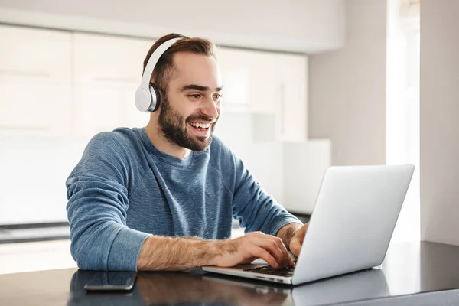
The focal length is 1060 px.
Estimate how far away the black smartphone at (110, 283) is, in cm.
194.7
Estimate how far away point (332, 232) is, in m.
1.99
